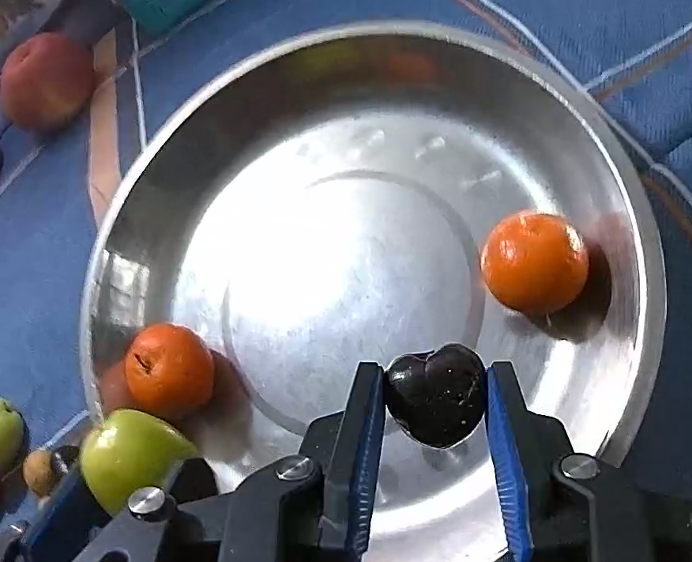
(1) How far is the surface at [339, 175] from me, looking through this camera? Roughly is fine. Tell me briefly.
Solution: Roughly 0.21 meters.
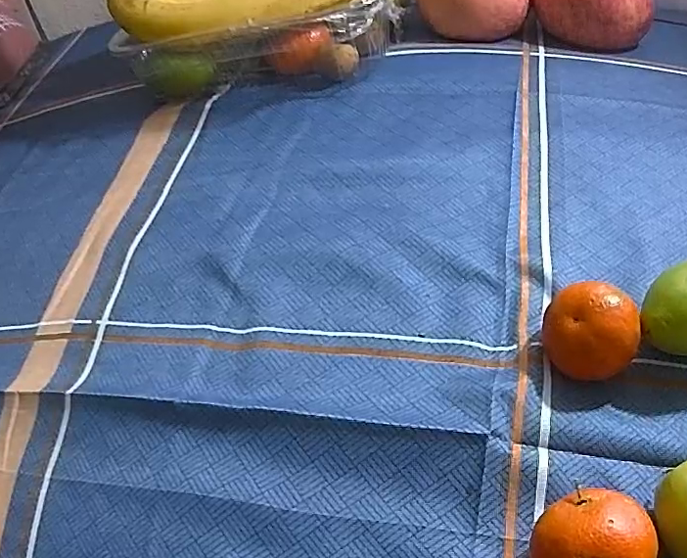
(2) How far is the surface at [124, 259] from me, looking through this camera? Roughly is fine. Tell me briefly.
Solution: Roughly 0.30 meters.
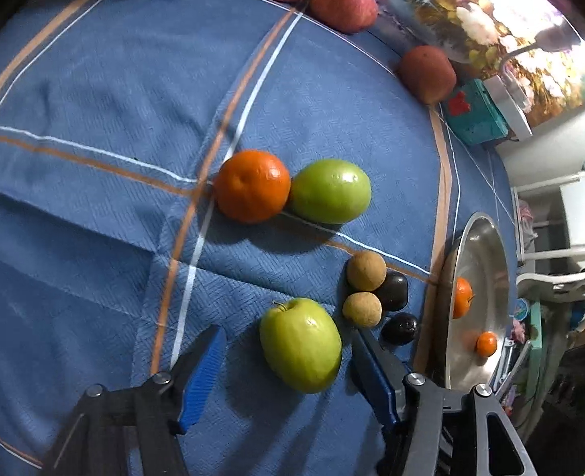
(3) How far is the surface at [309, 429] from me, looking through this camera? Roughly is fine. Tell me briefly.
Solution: Roughly 0.13 meters.
